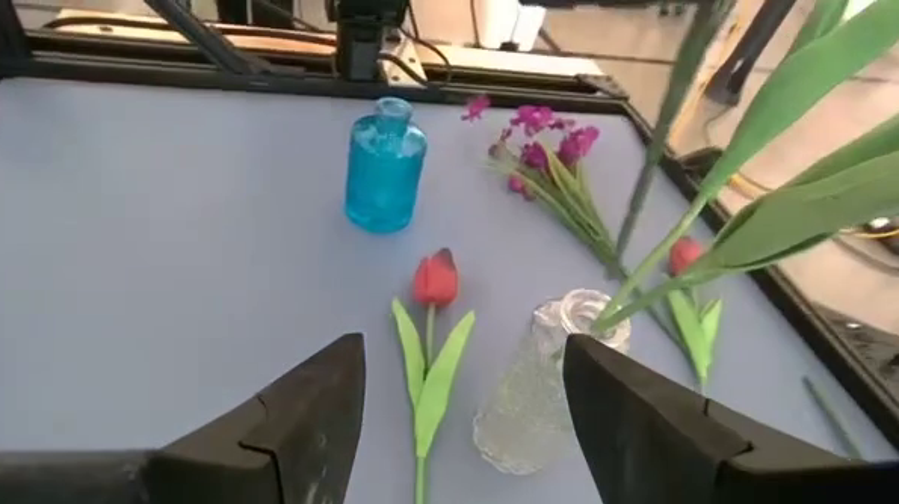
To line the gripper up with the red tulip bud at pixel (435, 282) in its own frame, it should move 0.1 cm left and 8.0 cm down.
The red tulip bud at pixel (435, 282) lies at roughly 36.7 cm from the camera.
